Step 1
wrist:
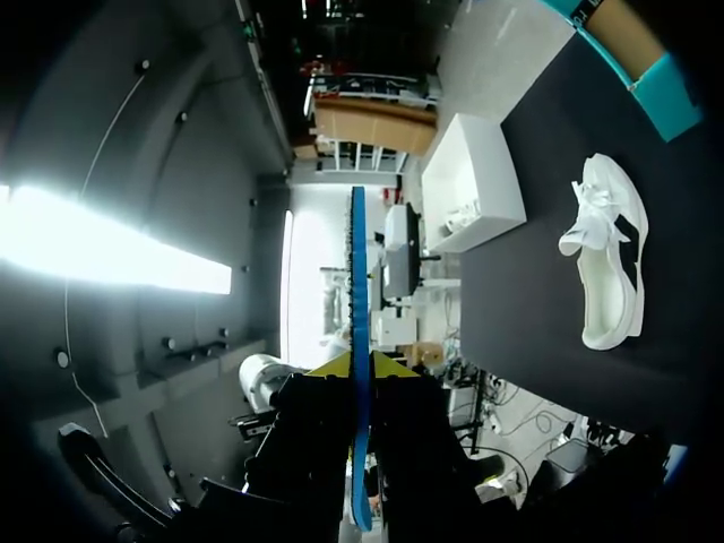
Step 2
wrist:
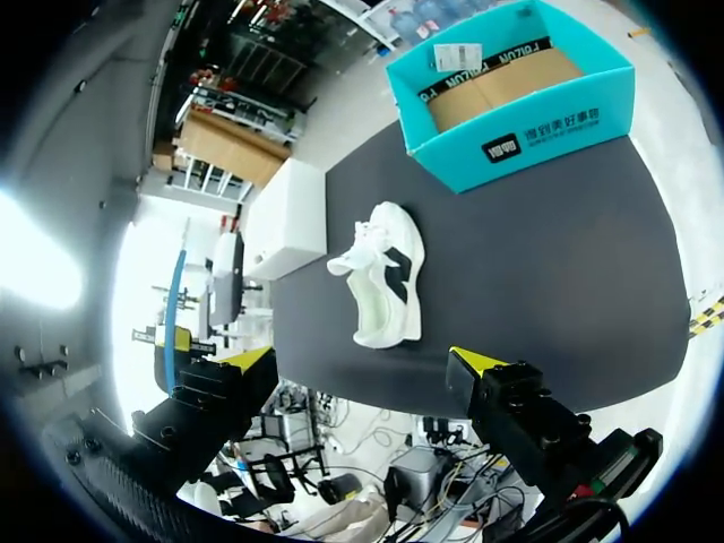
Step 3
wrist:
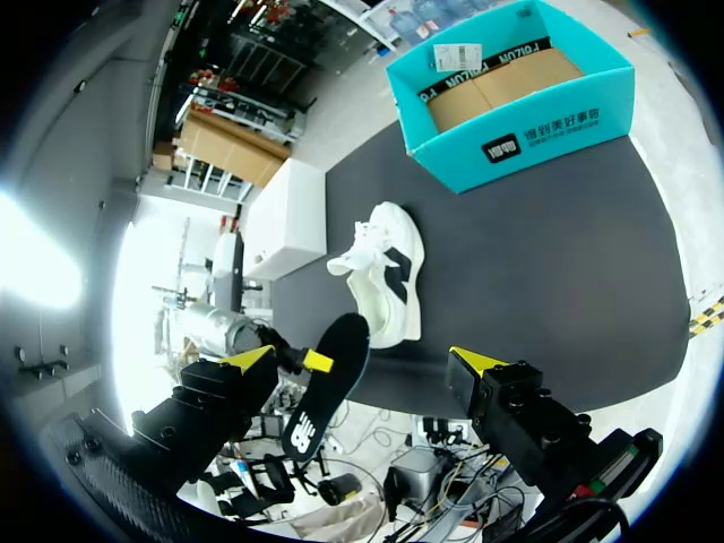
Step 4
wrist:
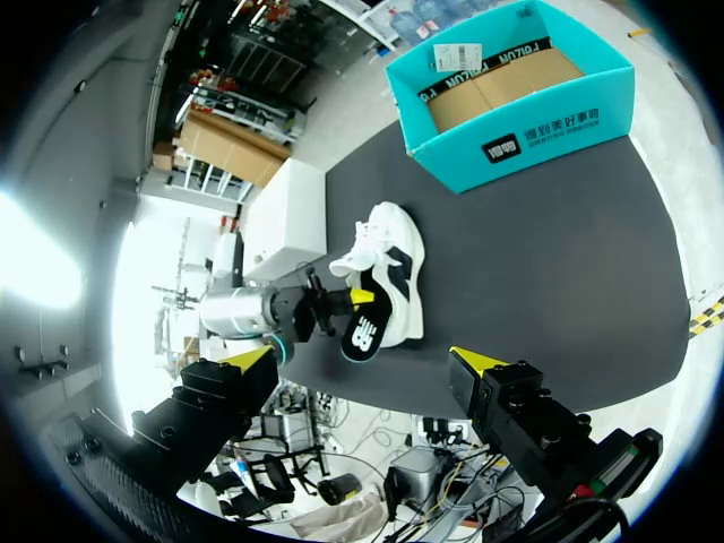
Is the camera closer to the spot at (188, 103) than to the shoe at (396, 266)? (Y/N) N
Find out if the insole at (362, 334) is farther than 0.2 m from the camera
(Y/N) Y
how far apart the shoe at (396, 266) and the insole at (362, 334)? 0.14 m
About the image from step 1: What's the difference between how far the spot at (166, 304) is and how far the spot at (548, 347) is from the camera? 1.79 m
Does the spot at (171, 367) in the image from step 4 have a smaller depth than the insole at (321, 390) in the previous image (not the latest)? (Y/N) N
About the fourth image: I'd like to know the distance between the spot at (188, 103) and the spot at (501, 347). 4.27 m
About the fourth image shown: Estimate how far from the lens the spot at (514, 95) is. 0.32 m
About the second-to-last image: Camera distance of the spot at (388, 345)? 0.41 m
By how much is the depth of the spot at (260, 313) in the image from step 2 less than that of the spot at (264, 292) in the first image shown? 3.05 m
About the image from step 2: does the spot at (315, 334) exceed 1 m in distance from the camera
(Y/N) N
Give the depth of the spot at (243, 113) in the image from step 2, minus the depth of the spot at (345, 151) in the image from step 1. -2.20 m
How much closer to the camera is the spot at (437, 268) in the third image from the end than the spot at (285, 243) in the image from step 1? 4.52 m
